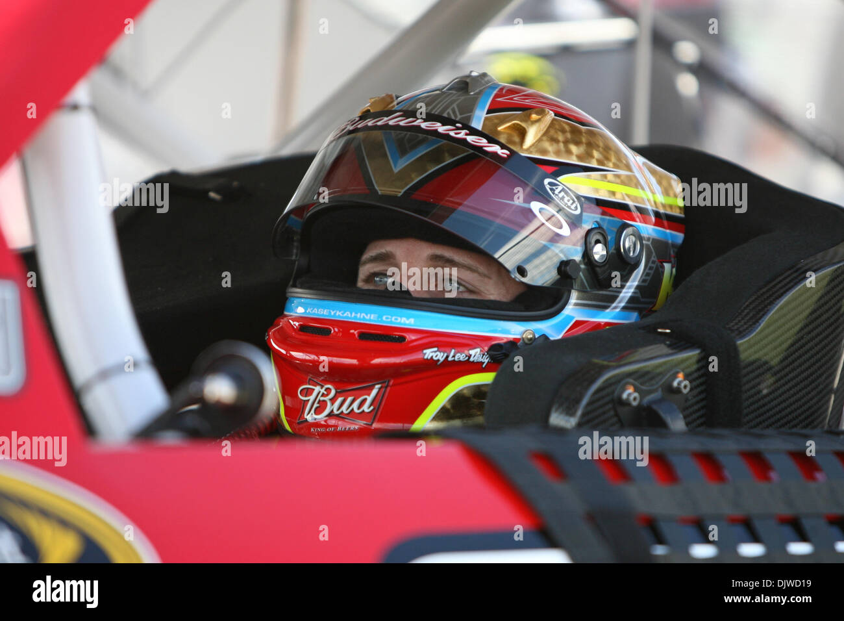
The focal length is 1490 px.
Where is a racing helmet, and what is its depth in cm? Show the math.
Location: (463, 204)
Endpoints: (273, 359), (635, 153)
Size in pixels = √((635 - 273)² + (359 - 153)²) = 417 px
True size ≈ 32.5 cm
Depth = focal length · true size / size in pixels = 1490 · 32.5 / 417 = 116.1 cm
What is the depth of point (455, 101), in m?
1.230
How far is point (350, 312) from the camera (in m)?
1.152
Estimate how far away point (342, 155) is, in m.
1.220
